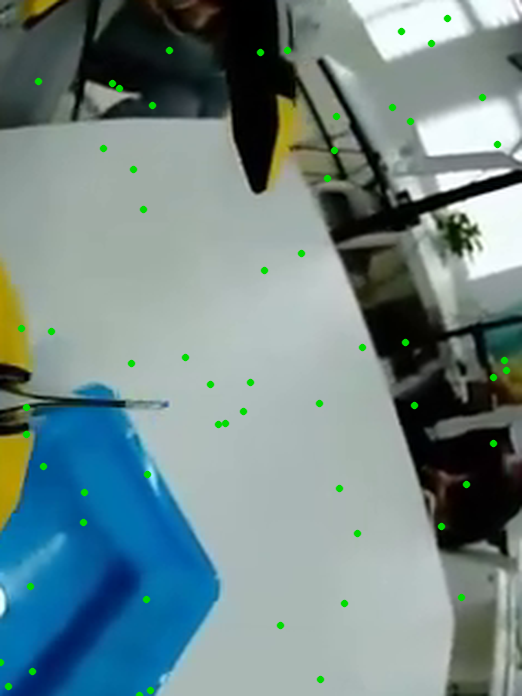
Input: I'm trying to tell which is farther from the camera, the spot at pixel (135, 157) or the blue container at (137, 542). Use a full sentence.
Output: In this photo, of the spot at pixel (135, 157) and the blue container at (137, 542), the more distant one is the spot at pixel (135, 157).
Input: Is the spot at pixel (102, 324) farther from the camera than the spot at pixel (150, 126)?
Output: no
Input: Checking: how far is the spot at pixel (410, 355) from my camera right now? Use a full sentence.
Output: Looking through the camera, the spot at pixel (410, 355) is about 97.6in away.
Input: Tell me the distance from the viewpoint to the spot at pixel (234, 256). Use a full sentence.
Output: In camera coordinates, the spot at pixel (234, 256) has a depth of 17.0in.
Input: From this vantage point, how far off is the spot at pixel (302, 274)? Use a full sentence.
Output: The estimated depth of the spot at pixel (302, 274) from the camera is 22.5in.
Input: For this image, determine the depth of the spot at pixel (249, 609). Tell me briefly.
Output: The spot at pixel (249, 609) is at a depth of 12.2in.
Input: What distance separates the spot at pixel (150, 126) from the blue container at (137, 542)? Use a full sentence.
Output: In the real scene, the spot at pixel (150, 126) and the blue container at (137, 542) are separated by 12.9in, point to point.
